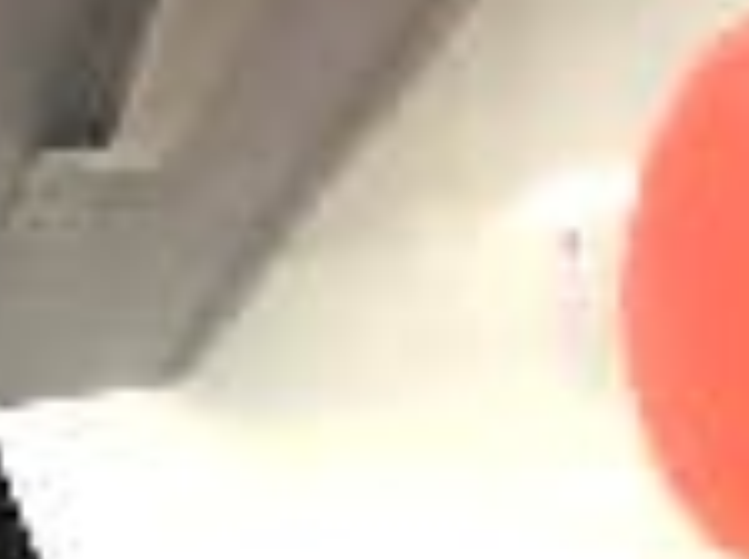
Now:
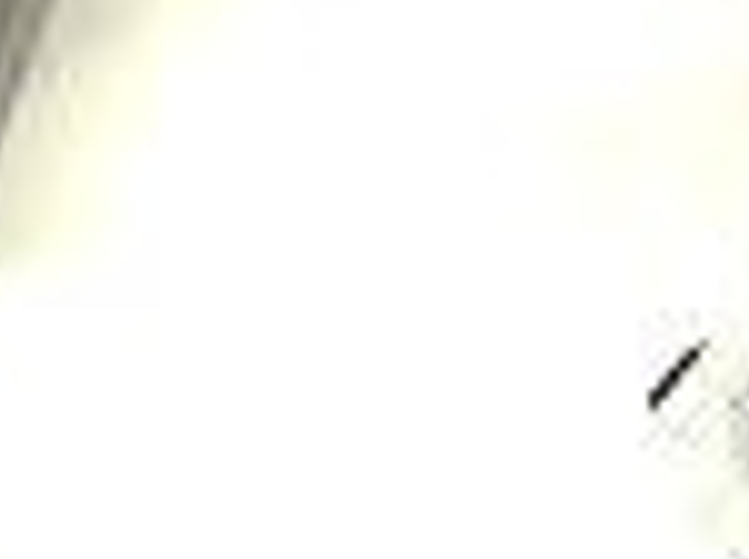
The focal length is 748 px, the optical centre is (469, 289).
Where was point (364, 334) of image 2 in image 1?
[548, 506]
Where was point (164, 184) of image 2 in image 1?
[402, 368]
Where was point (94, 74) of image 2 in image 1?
[349, 269]
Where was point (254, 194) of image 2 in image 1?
[477, 393]
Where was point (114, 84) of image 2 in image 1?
[367, 283]
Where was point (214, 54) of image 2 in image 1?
[458, 285]
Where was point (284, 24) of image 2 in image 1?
[519, 280]
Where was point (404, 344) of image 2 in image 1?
[577, 518]
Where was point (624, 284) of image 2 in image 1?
hidden
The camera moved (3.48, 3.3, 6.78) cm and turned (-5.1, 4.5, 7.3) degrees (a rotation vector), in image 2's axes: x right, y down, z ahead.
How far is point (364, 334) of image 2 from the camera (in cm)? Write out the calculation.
Same point in image 1: (548, 506)
Lens distortion: small
Without the rotation = (548, 506) rotated by (5.1, -4.5, -7.3) degrees = (510, 427)
Disparity in x = 510 - 364 = 146 px
Pixels from centre = 510 - 469 = 41 px
Depth = (focal length * move right - pixels from centre * move ahead) / disparity = (748 * 3.48 - 41 * 6.78) / 146 = (2603.04 - 277.98) / 146 = 2325.06 / 146 = 15.9 cm
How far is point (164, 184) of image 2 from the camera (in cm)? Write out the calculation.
Same point in image 1: (402, 368)
Lens distortion: too large to triangulate
Depth by eye ≈ 17.2 cm
